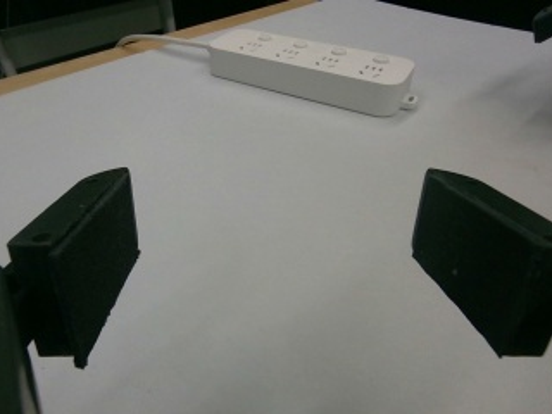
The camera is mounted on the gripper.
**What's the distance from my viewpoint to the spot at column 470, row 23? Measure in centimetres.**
That's 55.4 cm.

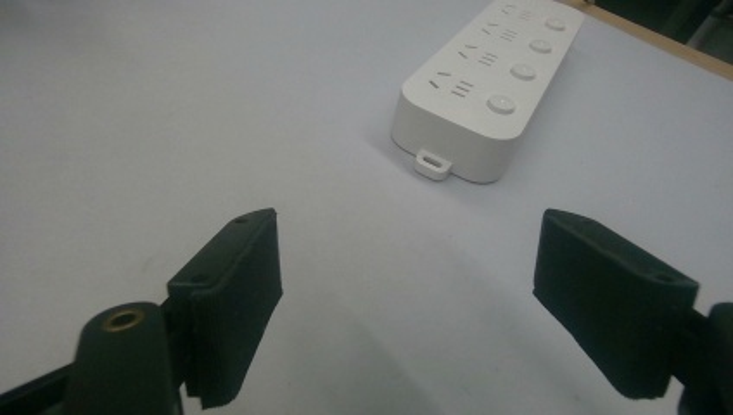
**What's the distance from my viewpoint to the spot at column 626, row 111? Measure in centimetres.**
That's 26.8 cm.

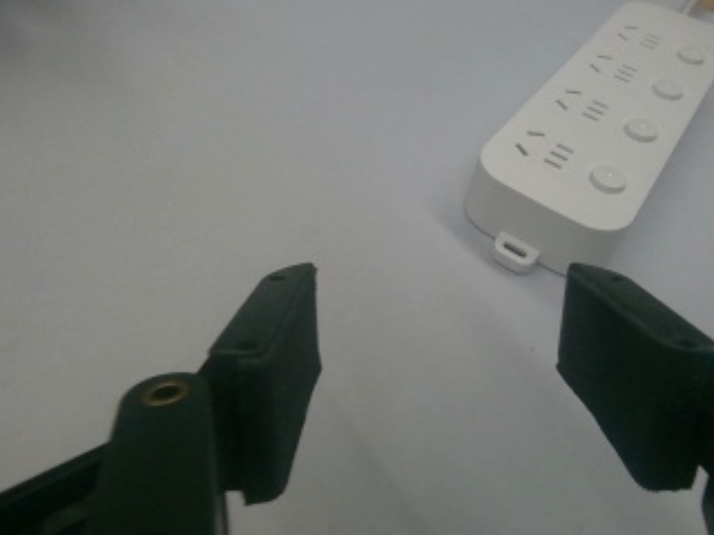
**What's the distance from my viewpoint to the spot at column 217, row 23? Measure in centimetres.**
That's 31.0 cm.

